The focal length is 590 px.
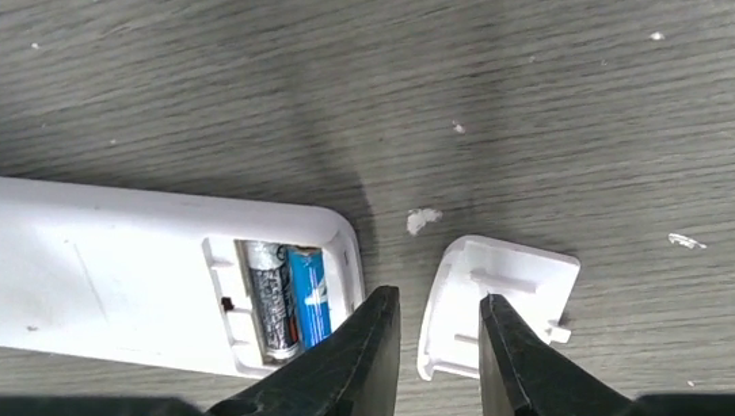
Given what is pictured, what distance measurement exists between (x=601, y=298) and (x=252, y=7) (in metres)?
0.11

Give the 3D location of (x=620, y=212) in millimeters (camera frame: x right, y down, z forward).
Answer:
(60, 1, 133)

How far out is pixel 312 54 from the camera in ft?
0.43

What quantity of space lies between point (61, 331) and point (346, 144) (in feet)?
0.33

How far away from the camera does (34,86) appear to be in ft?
0.51

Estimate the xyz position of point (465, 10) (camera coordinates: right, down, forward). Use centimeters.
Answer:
(2.0, -4.0, 11.8)

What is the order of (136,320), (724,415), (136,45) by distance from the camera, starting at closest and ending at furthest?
1. (724,415)
2. (136,45)
3. (136,320)

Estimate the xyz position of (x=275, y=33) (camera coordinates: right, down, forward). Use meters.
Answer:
(-0.019, -0.037, 0.131)

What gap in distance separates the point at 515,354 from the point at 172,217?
0.300ft

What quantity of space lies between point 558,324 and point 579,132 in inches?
2.28

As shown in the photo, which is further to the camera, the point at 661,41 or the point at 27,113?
the point at 27,113

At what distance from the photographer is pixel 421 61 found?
12.6 cm

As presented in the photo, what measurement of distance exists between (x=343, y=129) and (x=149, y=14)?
0.05 meters

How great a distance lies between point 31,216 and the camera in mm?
156

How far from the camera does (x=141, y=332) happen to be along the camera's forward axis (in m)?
0.17

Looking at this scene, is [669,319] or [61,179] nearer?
[669,319]

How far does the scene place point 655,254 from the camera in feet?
0.45

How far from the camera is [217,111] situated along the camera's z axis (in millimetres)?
146

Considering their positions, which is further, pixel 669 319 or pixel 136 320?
pixel 136 320

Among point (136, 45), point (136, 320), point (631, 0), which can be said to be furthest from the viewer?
point (136, 320)

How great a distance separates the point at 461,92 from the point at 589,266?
56mm

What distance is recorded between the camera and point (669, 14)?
108 millimetres

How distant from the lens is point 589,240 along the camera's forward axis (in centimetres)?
13.9
